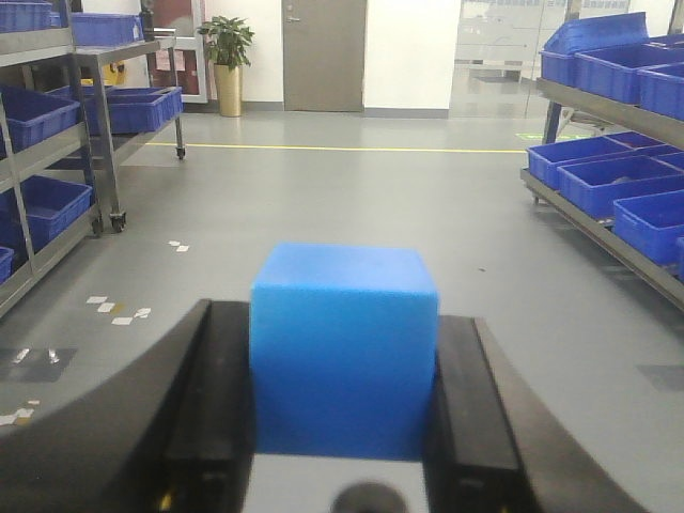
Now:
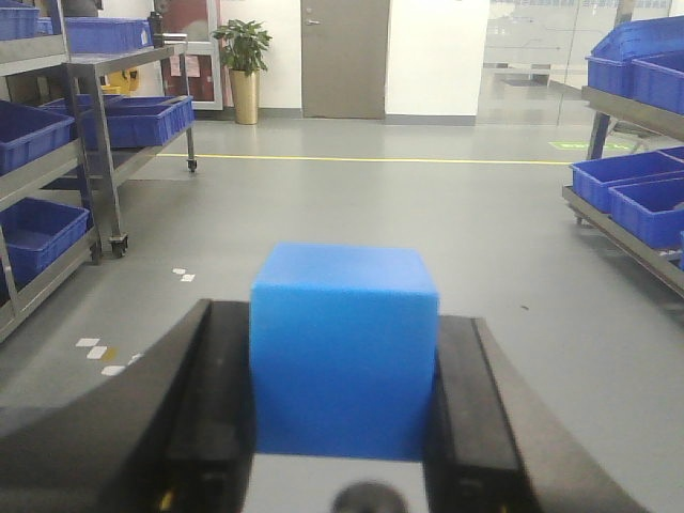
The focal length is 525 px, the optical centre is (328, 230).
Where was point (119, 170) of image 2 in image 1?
[117, 152]
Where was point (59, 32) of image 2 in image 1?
[66, 25]
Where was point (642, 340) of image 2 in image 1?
[580, 294]
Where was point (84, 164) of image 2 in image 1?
[87, 145]
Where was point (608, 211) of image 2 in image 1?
[557, 187]
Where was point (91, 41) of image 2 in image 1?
[88, 34]
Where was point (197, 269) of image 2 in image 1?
[191, 242]
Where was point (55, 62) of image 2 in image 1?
[62, 52]
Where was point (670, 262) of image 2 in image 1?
[606, 228]
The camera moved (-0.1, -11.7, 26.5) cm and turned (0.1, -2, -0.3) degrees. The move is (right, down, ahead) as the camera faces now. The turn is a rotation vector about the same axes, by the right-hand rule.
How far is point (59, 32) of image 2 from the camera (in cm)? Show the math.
Same point in image 1: (66, 25)
Lens distortion: small
Corrected for the turn = (66, 25) rotated by (-0.1, 2, 0.3) degrees = (90, 28)
Parallax in x = 90 - 59 = 31 px
Pixels from centre = 90 - 328 = -238 px
Depth = (focal length * move right - pixels from centre * move ahead) / parallax = (525 * (-0.1) - (-238) * 26.5) / 31 = (-52.5 - (-6307)) / 31 = 6254.5 / 31 = 201.8 cm
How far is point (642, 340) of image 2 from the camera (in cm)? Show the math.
Same point in image 1: (580, 294)
Lens distortion: small
Corrected for the turn = (580, 294) rotated by (-0.1, 2, 0.3) degrees = (603, 297)
Parallax in y = 297 - 340 = -43 px
Pixels from centre = 297 - 230 = 67 px
Depth = (focal length * move down - pixels from centre * move ahead) / parallax = (525 * (-11.7) - 67 * 26.5) / (-43) = (-6142.5 - 1775.5) / (-43) = -7918 / (-43) = 184.1 cm
